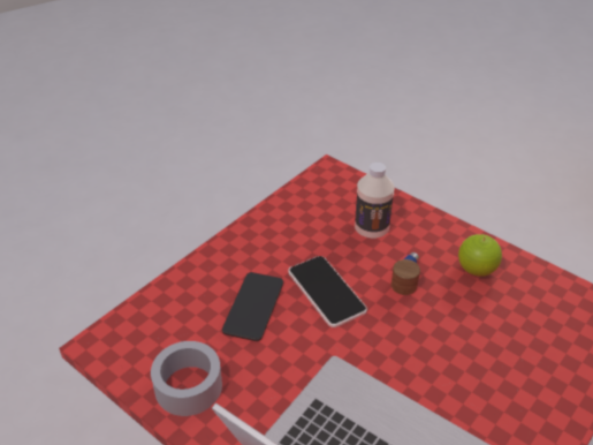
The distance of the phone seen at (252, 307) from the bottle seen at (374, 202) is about 11.8 in.
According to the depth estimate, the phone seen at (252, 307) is 46.5 in from the camera.
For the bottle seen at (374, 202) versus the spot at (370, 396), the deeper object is the bottle seen at (374, 202).
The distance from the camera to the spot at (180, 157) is 104.4 in.
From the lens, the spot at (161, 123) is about 111.2 in away.
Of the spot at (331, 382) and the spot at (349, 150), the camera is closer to the spot at (331, 382).
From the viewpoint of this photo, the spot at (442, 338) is 44.9 in away.
